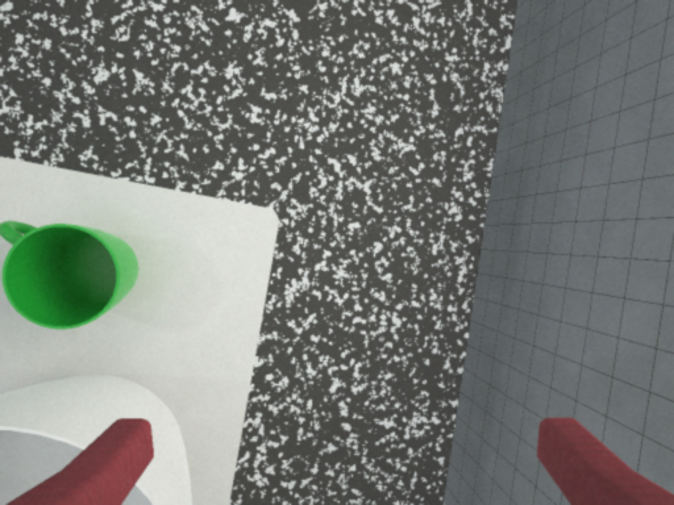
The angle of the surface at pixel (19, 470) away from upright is 90°.
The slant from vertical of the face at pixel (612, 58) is 0°.
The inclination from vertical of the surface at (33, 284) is 4°.
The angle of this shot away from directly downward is 11°.
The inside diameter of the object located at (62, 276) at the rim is 0.077 m.
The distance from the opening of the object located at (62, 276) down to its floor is 0.077 m.
